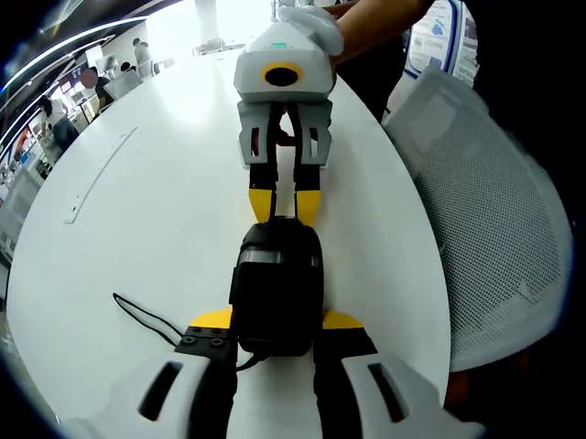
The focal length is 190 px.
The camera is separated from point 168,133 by 306 mm.
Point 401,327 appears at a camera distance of 138 mm.
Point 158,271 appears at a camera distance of 164 mm.
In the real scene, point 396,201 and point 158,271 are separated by 291 mm, point to point.
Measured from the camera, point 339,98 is 395 mm away.
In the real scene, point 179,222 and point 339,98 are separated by 447 mm, point to point.
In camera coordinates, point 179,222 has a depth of 196 mm.
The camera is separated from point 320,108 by 150 mm.
